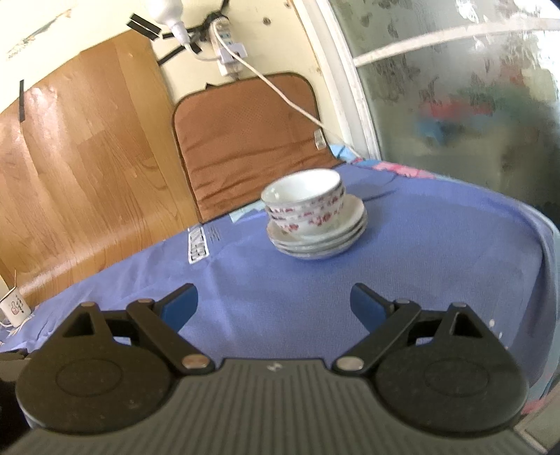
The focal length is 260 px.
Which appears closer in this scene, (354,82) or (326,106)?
(354,82)

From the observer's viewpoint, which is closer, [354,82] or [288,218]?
[288,218]

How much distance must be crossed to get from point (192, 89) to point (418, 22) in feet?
1.752

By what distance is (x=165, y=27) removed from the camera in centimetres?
48.3

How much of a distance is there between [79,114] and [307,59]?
2.046 feet

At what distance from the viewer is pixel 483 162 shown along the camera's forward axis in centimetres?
38.0

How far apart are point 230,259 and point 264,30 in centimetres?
61.1

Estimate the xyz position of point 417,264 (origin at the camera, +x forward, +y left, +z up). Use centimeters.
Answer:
(22.4, -14.4, -3.9)

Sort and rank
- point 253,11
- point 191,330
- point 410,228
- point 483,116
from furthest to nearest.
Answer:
point 253,11 > point 483,116 > point 410,228 > point 191,330

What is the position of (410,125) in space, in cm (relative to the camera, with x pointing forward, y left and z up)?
(52.6, -33.4, 23.5)

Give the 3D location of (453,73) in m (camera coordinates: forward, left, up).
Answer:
(0.337, -0.342, 0.281)

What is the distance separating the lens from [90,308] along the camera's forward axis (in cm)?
7.3

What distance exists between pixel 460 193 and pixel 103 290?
0.619 meters

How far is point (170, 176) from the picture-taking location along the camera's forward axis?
0.606 metres

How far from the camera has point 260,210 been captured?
507 millimetres

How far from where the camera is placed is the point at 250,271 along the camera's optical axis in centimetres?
31.4

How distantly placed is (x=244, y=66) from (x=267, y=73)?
0.064m

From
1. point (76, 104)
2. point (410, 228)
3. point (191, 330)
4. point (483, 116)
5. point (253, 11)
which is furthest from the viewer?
point (253, 11)

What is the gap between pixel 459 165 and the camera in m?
0.449

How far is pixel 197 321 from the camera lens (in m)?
0.260

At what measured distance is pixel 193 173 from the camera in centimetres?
60.9

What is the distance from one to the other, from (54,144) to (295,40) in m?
0.704

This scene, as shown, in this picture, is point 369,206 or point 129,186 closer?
point 369,206
